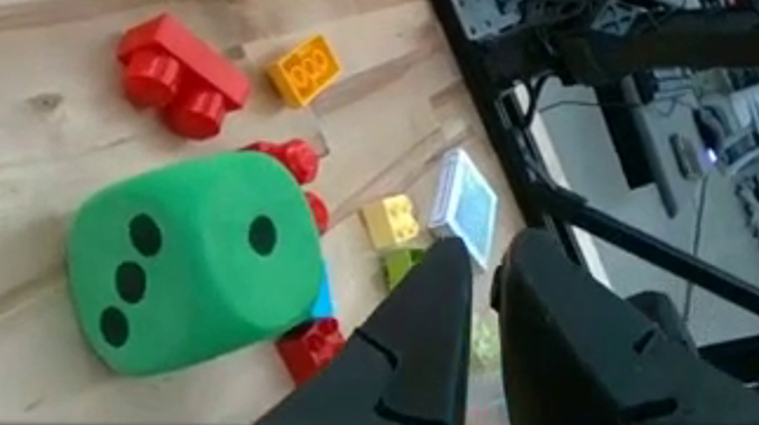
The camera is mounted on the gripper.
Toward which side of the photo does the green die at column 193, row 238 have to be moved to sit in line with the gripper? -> right
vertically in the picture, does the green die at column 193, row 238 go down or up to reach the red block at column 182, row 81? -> up
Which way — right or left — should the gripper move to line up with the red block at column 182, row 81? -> left
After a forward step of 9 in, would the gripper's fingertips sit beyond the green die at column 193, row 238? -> yes
